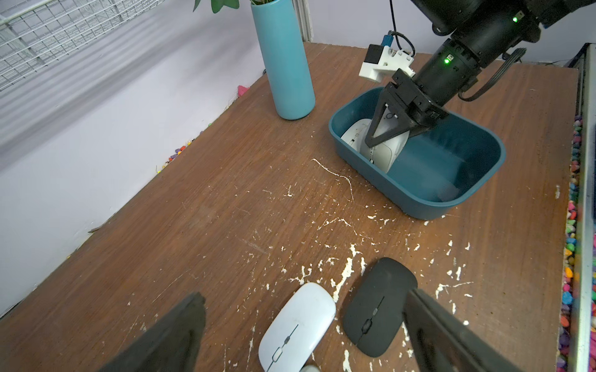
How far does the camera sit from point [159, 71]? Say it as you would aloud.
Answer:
Forty-seven centimetres
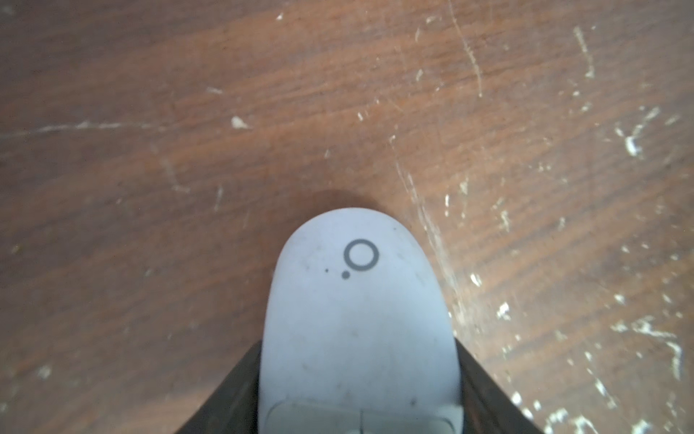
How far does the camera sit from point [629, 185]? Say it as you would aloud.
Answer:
Twelve centimetres
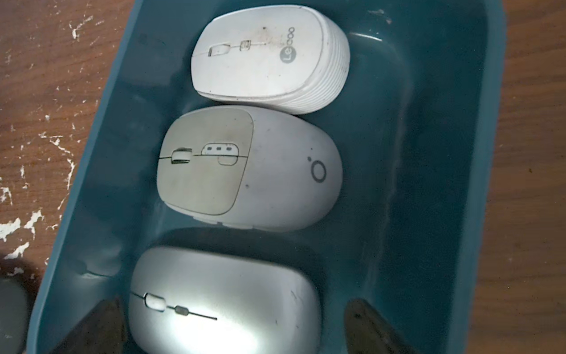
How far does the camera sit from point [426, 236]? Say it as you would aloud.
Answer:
Fourteen centimetres
